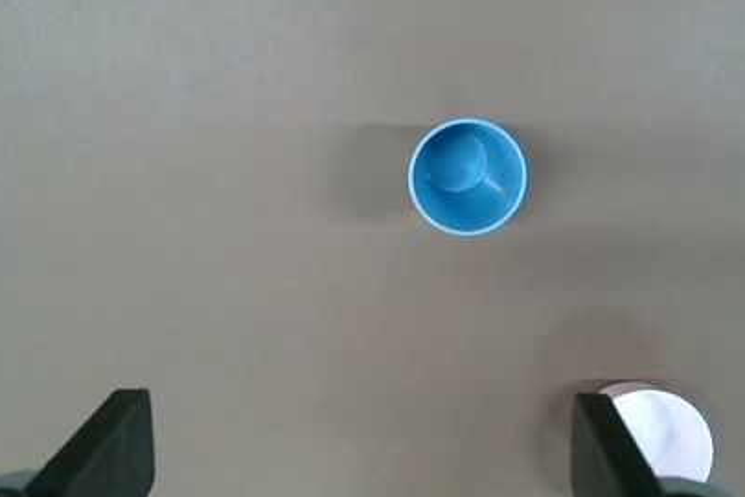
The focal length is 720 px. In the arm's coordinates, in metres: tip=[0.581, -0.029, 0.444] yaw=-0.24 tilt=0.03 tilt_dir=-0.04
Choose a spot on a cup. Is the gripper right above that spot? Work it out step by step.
Cup: pixel (468, 168)
Where the gripper would land: (380, 197)
Gap right in the picture ≈ 0.075 m
Gap up in the picture ≈ 0.023 m
Picture right, in the arm's axes = (cos(yaw), sin(yaw)) = (cos(-0.24), sin(-0.24)) = (0.971, -0.238)
Picture up, in the arm's axes = (-sin(yaw), cos(yaw)) = (0.238, 0.971)
Move = gap right × picture right + gap up × picture up = 0.075 × (0.971, -0.238) + 0.023 × (0.238, 0.971) = (0.078, 0.004) m
Goal = tip + move = (0.581, -0.029) + (0.078, 0.004) = (0.659, -0.025) m
Length of the move = √(0.078² + 0.004²) = 0.078 m
Lined up (within 0.02 m)? 0.078 ≥ 0.02, so no
